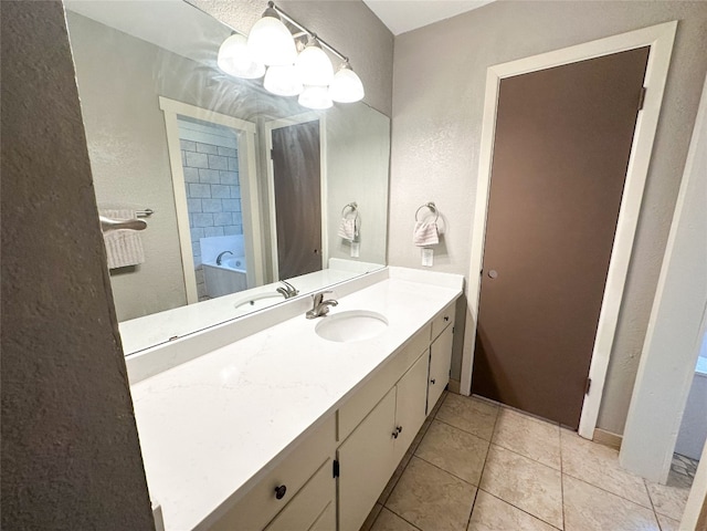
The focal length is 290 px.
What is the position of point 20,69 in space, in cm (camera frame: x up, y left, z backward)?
(17, 29, -25)

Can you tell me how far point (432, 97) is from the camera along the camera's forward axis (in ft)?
5.87

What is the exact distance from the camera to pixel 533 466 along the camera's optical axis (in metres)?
1.47

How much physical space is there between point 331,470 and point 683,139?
1921 millimetres

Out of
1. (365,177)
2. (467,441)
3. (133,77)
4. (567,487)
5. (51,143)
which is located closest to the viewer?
(51,143)

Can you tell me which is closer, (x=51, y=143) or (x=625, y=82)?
(x=51, y=143)

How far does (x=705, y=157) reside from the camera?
3.75ft

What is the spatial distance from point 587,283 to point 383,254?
118 cm

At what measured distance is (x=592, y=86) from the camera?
1.39 meters

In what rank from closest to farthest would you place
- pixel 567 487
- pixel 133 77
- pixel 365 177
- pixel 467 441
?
1. pixel 133 77
2. pixel 567 487
3. pixel 467 441
4. pixel 365 177

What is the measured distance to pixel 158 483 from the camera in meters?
0.54

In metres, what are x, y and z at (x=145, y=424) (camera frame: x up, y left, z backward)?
(-0.38, 0.50, -0.70)

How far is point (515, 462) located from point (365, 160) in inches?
74.7

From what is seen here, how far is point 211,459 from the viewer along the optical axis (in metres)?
0.60

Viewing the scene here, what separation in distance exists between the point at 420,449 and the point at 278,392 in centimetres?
114

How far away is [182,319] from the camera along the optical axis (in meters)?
1.01

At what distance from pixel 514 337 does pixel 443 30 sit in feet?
6.12

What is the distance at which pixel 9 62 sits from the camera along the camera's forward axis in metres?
0.24

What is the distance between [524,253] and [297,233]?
127 centimetres

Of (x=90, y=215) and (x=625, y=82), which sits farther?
(x=625, y=82)

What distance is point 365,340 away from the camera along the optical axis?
1.13 meters

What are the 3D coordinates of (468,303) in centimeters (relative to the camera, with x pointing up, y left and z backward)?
(-24, -74, -186)

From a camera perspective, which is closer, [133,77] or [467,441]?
[133,77]
